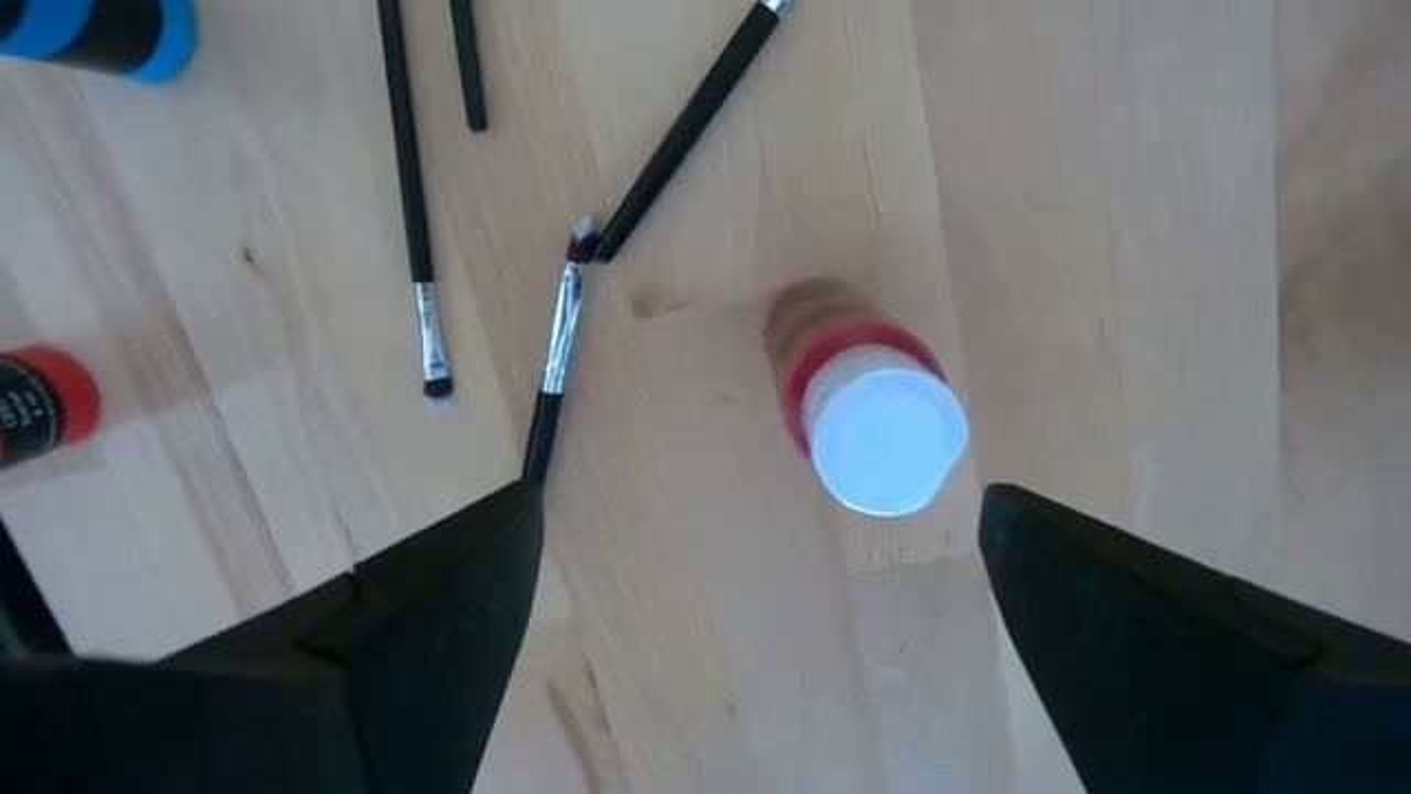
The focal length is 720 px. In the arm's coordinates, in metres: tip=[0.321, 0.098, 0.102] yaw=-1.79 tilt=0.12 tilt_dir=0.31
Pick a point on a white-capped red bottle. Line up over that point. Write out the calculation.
White-capped red bottle: pixel (876, 426)
Where the gripper would land: (759, 356)
Offset right in the image ~ 0.017 m
Offset up in the image ~ 0.009 m, after correcting for the viewing angle (in raw pixels, the point is below the landing spot)
Image right, in the arm's axes = (cos(yaw), sin(yaw)) = (cos(-1.79), sin(-1.79)) = (-0.217, -0.976)
Image up, in the arm's axes = (-sin(yaw), cos(yaw)) = (0.976, -0.217)
Move = offset right * image right + offset up * image up = 0.017 * (-0.217, -0.976) + 0.009 * (0.976, -0.217) = (0.005, -0.019) m
New position = tip + move = (0.321, 0.098) + (0.005, -0.019) = (0.326, 0.079) m
Length of the move = sqrt(0.005**2 + (-0.019)**2) = 0.01965 m
Lined up to begin with (within 0.02 m)? 0.01965 < 0.02, so yes
